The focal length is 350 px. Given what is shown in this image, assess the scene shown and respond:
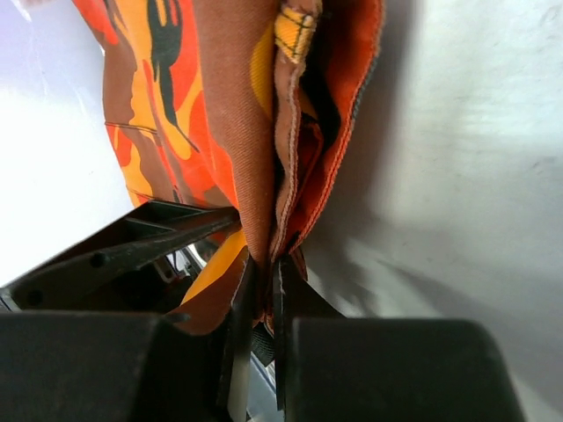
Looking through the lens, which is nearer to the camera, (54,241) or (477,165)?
(477,165)

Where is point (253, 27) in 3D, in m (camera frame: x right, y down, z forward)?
(-0.007, -0.049, 0.089)

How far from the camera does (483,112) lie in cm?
8.1

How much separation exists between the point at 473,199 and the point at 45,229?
38.33 inches

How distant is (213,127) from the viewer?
11.4cm

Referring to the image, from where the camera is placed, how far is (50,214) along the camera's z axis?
2.727 ft

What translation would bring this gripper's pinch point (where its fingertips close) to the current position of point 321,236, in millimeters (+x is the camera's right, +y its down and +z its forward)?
(27, -6, 28)

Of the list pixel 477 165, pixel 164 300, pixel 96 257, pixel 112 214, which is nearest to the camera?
pixel 477 165

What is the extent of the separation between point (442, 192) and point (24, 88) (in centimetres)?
91.6

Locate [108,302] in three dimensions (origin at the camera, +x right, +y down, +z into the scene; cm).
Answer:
(-10.7, 5.4, 21.2)

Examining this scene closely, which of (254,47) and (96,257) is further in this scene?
(96,257)

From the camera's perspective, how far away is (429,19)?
0.084 meters

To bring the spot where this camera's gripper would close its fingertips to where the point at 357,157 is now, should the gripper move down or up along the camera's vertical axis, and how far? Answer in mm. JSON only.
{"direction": "up", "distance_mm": 38}

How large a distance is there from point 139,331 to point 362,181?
0.106m

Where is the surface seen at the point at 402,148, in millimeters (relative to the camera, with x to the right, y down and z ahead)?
(38, -21, 107)

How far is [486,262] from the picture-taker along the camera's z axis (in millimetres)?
96

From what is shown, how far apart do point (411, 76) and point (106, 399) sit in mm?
98

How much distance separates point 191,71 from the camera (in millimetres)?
156

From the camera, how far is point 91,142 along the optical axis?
82.9 centimetres

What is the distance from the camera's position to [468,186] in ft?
0.303

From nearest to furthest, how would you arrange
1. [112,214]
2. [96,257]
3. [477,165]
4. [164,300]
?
1. [477,165]
2. [96,257]
3. [164,300]
4. [112,214]

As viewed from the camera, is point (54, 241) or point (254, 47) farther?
point (54, 241)

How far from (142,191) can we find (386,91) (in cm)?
29.3

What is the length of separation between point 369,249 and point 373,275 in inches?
0.51

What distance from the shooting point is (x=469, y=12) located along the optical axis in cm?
7.5

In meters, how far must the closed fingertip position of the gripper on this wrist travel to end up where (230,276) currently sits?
0.045

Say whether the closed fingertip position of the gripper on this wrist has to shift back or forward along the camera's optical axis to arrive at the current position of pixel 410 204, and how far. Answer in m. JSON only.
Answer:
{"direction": "back", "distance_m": 0.036}
